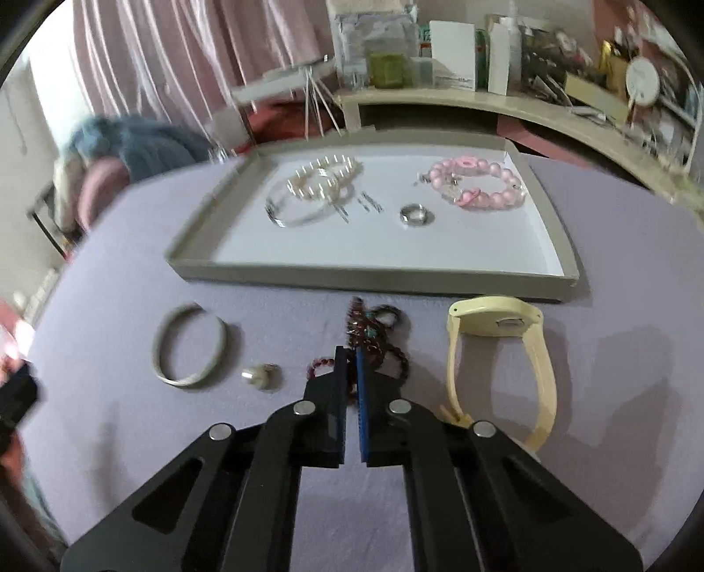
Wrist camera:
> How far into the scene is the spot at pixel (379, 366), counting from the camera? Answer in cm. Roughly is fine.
14 cm
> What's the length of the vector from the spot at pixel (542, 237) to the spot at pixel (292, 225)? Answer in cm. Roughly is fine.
20 cm
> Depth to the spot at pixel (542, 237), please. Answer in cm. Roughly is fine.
17 cm
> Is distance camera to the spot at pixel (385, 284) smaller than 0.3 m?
yes
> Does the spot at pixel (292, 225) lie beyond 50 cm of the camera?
no
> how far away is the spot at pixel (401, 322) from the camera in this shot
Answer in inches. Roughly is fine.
6 in
